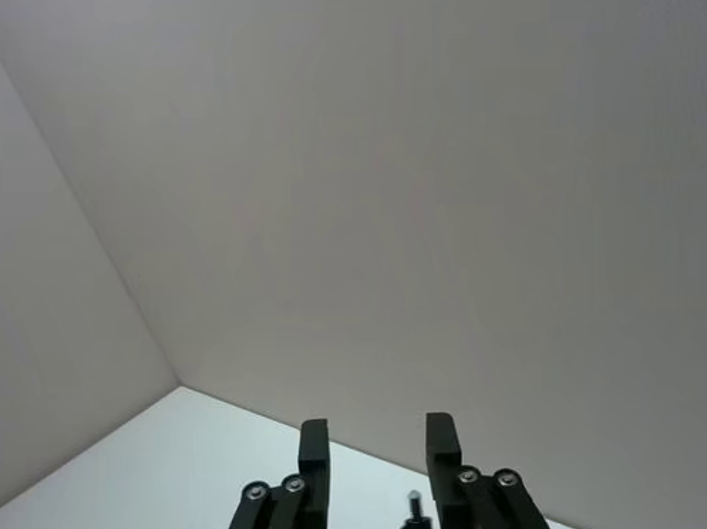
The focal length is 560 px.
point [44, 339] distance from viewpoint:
76.8 cm
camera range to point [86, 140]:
66.4 cm
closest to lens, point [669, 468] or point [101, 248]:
point [669, 468]
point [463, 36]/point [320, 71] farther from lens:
point [320, 71]
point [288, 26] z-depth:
34.2 cm
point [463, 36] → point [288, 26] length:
12.6 cm
